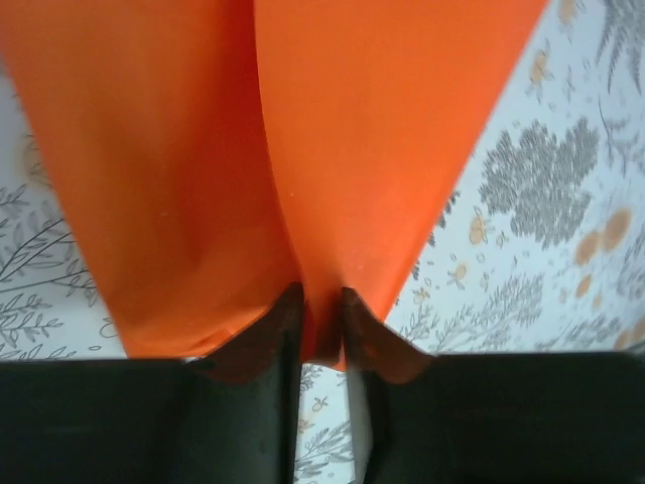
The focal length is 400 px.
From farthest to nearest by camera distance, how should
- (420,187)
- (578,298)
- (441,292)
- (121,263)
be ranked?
(578,298), (441,292), (420,187), (121,263)

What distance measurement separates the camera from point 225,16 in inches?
5.09

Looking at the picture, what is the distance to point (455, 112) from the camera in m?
0.184

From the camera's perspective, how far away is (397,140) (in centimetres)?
16.7

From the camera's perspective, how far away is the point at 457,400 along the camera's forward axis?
0.032m

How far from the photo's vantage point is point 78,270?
5.40 inches

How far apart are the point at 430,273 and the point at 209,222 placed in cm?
13.6

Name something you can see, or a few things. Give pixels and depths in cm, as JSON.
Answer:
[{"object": "paper", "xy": [353, 151], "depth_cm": 15.7}]

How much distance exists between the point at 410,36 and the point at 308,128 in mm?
57

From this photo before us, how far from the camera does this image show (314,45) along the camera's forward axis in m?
0.138

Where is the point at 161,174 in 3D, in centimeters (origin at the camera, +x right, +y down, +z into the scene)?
(-5.4, -2.3, 13.6)

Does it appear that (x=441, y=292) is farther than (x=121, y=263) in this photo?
Yes

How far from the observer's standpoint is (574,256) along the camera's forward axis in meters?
0.308

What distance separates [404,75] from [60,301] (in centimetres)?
15.6

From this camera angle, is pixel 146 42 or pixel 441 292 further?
pixel 441 292

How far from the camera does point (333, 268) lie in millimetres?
153

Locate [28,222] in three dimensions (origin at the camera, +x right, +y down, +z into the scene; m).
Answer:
(-0.093, -0.007, 0.126)

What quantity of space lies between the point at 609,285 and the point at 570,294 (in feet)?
0.209
